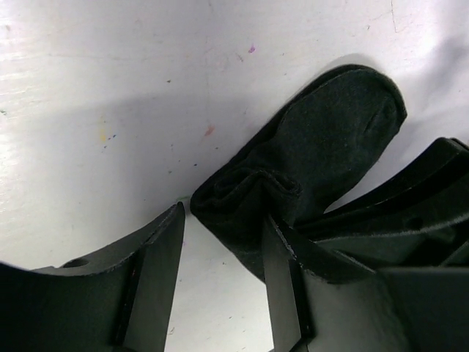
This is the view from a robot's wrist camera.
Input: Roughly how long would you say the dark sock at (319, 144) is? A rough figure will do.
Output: About 0.14 m.
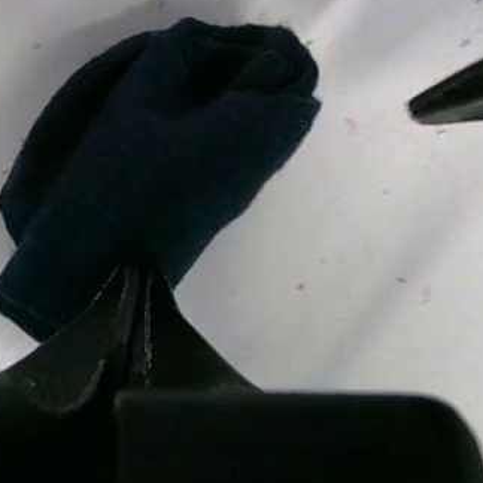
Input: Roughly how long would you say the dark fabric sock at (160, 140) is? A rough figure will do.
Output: About 0.10 m.
